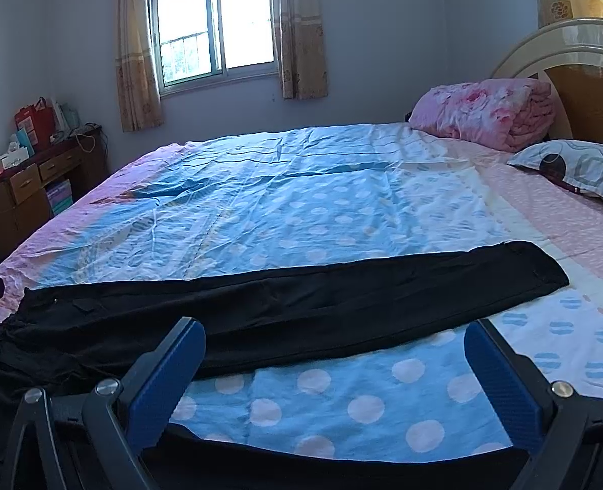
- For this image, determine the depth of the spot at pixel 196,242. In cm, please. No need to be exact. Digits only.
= 56
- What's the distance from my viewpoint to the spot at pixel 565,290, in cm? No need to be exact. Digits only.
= 30
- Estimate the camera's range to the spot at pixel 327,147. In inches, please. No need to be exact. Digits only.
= 42
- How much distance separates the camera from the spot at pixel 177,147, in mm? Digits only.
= 1410
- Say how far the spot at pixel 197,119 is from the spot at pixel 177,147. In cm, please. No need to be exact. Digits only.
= 95
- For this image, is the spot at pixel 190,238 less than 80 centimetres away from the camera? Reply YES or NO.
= YES
